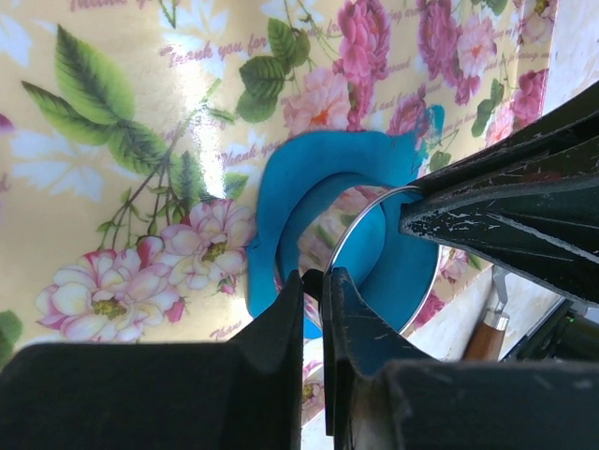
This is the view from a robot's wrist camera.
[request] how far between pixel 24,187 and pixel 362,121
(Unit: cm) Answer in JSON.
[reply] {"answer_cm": 11.8}
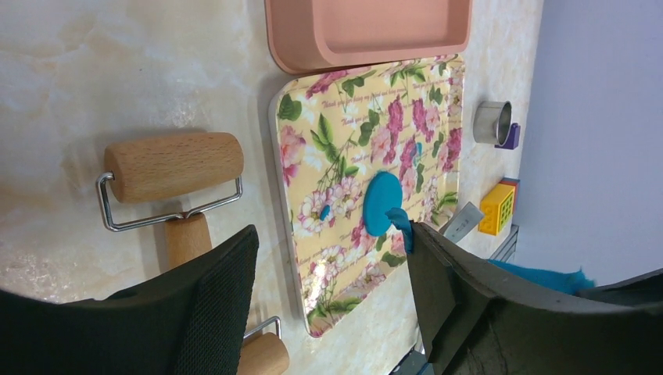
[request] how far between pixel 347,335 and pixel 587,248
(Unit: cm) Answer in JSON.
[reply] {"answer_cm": 73.7}
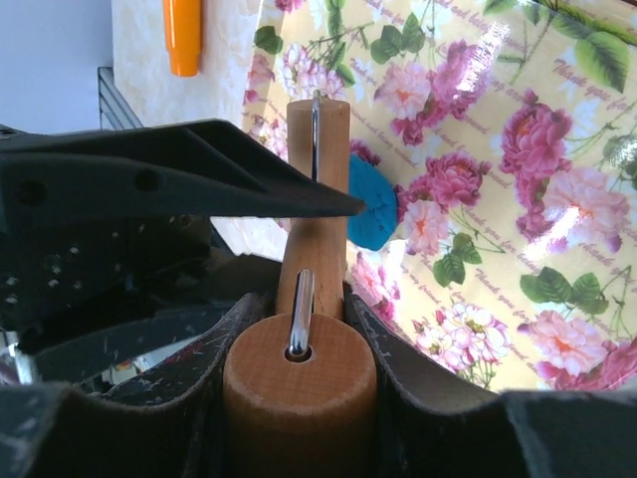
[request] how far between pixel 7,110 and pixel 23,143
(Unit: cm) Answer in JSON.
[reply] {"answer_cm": 63.8}
